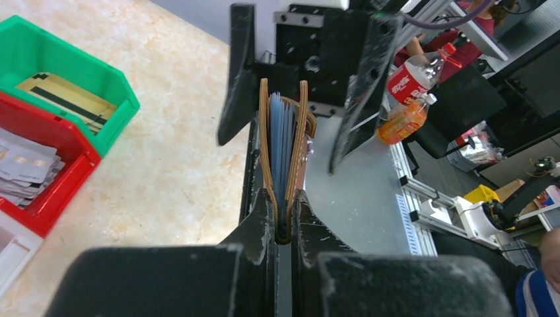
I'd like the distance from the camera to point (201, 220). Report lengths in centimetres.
46.0 centimetres

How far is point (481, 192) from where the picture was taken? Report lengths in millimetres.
3160 millimetres

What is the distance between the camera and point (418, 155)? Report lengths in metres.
3.164 metres

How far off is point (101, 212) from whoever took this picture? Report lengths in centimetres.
38.4 centimetres

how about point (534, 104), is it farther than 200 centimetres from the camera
yes

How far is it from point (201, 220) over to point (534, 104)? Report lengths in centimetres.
509.9 centimetres

